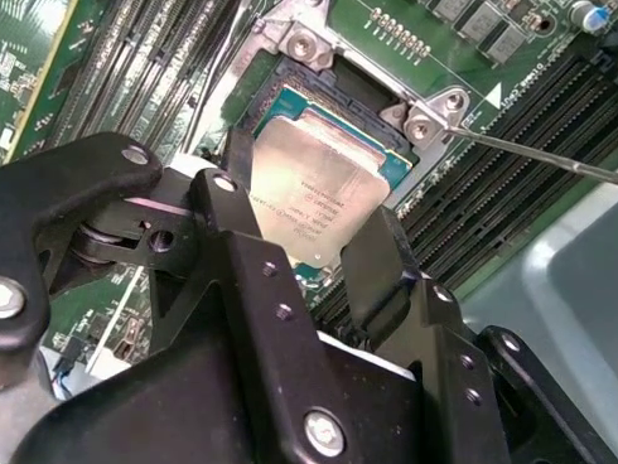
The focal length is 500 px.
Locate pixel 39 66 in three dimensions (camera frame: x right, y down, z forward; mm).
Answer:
(-86, -53, 153)

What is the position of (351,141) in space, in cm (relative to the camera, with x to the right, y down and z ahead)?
(1.2, -2.7, 15.1)

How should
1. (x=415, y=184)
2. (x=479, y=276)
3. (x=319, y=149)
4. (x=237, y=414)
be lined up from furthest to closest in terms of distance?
(x=479, y=276)
(x=415, y=184)
(x=319, y=149)
(x=237, y=414)

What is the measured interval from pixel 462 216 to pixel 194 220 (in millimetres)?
112

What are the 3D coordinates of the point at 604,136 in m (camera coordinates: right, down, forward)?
(0.096, -0.031, 0.168)

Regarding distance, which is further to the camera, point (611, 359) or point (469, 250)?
point (469, 250)

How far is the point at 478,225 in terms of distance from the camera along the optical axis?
0.19 meters

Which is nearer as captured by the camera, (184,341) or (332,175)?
(184,341)

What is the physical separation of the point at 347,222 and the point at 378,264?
0.069 ft

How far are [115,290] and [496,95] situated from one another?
0.16 m

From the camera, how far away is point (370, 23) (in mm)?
149

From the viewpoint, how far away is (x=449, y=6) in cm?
14.2

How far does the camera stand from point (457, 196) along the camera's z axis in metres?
0.18

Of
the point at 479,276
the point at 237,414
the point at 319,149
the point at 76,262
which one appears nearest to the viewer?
the point at 237,414

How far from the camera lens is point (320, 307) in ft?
0.68

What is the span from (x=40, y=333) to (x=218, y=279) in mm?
31

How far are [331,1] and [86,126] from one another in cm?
8.8

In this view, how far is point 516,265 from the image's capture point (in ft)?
0.65

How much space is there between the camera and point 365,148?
0.15 m

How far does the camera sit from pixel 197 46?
0.15 m

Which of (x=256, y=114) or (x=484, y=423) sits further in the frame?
(x=256, y=114)

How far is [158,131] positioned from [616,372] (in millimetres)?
157

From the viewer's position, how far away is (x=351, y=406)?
0.255 ft
